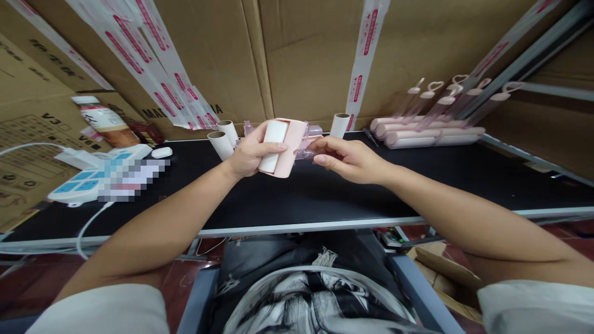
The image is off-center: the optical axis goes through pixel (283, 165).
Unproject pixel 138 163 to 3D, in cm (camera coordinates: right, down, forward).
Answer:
(-36.0, -0.8, 36.4)

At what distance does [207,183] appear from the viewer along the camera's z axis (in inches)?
8.88

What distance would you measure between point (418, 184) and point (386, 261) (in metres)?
0.37

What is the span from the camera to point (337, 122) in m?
0.42

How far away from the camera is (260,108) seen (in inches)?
17.03

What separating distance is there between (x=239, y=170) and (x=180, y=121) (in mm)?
393

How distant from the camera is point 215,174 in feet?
0.75

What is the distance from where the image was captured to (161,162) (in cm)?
38.7

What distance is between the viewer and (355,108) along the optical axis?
0.45m

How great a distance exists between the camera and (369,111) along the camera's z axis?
0.46m

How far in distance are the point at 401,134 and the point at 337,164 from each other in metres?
0.31

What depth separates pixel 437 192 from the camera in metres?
0.21

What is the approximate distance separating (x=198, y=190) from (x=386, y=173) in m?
0.28

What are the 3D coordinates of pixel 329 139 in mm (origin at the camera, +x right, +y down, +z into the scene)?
(66, -51, 213)

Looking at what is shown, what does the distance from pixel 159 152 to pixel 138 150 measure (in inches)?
2.34

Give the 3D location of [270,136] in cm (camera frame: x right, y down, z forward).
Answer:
(-2.1, -5.8, 22.1)

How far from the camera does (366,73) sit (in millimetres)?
377
